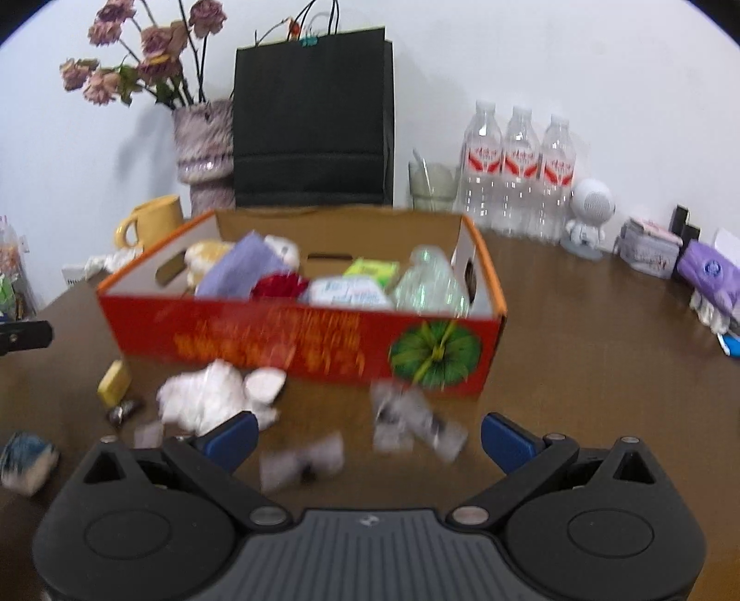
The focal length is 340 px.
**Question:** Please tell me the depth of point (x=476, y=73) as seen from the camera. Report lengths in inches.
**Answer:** Around 16.9 in.

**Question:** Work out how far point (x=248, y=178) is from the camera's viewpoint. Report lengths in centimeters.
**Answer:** Around 50.1 cm.

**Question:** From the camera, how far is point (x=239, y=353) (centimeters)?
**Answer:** Around 24.1 cm.

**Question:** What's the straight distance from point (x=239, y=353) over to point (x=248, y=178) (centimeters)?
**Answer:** Around 39.0 cm.

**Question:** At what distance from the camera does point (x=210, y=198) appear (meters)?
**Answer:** Around 0.546 m.

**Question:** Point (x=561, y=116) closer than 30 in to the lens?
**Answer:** Yes.

